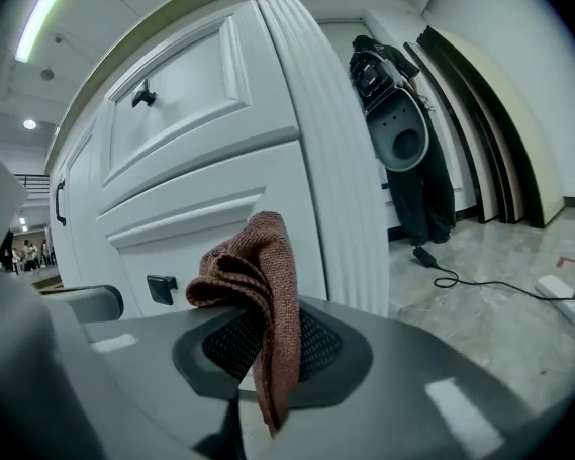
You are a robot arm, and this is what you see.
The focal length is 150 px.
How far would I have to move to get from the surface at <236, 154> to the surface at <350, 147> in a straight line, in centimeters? roughly 8.3 cm
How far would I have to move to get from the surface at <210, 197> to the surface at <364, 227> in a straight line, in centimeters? roughly 11.7 cm
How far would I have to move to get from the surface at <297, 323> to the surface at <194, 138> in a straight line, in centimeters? roughly 15.5 cm
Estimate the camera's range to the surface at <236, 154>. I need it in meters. 0.104 m from the camera.
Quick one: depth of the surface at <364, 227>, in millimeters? Looks like 103 mm.
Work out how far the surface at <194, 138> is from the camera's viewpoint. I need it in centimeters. 10.1 cm, roughly.
